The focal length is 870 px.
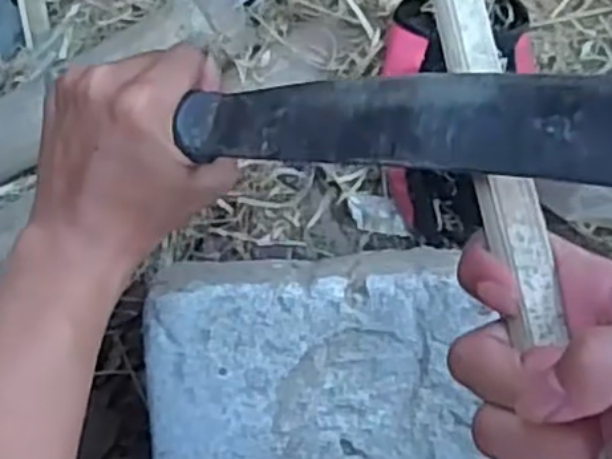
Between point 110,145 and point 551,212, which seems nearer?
point 110,145

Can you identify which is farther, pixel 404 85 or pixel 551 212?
pixel 551 212

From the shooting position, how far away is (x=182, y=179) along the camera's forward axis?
0.393 metres

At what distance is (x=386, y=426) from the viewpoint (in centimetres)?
49.0

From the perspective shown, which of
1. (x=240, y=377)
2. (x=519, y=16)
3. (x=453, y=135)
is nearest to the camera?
(x=453, y=135)

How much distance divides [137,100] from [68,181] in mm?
59

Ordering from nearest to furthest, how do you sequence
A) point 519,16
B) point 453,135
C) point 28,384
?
point 453,135 → point 28,384 → point 519,16

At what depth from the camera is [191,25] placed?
53.4 centimetres

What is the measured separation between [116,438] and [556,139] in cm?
40.5

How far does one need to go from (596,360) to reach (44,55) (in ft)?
1.462

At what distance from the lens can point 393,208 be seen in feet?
1.917

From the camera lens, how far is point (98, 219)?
39.1 cm

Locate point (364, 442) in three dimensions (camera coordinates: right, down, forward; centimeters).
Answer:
(3.0, 11.6, 49.1)

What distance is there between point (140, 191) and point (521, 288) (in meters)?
0.167

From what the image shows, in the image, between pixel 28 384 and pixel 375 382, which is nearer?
pixel 28 384

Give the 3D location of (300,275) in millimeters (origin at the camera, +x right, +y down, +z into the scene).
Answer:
(-4, 25, 495)

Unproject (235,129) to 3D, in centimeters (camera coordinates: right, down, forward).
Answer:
(-3.1, -4.4, 37.7)

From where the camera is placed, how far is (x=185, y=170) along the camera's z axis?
0.392m

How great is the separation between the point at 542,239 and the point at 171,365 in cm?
23.7

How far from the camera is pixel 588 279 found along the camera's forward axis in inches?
12.15

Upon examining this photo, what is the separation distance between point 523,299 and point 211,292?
210 mm

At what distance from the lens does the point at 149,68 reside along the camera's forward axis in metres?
0.383

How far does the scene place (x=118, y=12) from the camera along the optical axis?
563 millimetres
